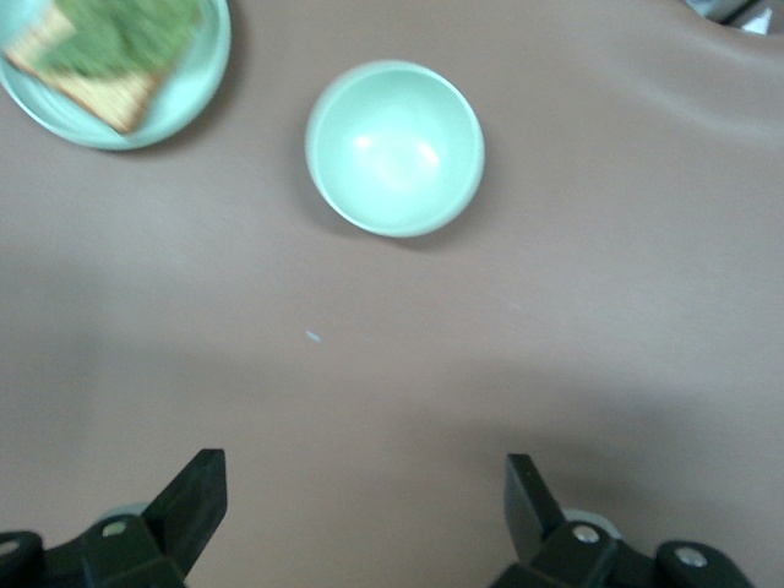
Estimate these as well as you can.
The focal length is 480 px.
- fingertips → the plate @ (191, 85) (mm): 390
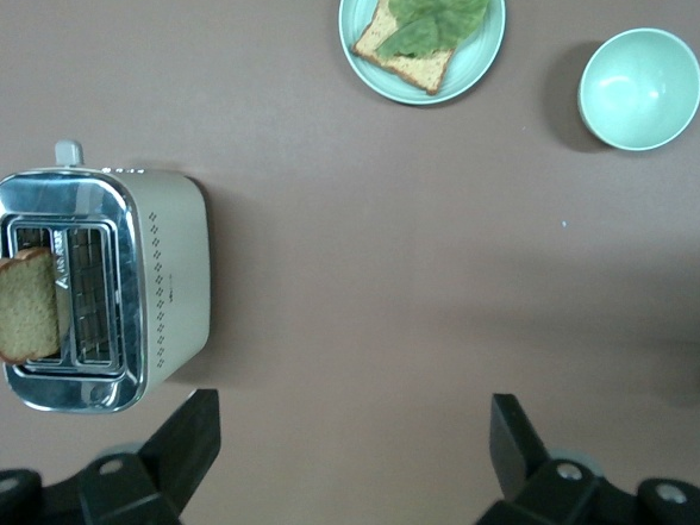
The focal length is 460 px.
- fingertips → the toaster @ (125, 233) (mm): 379
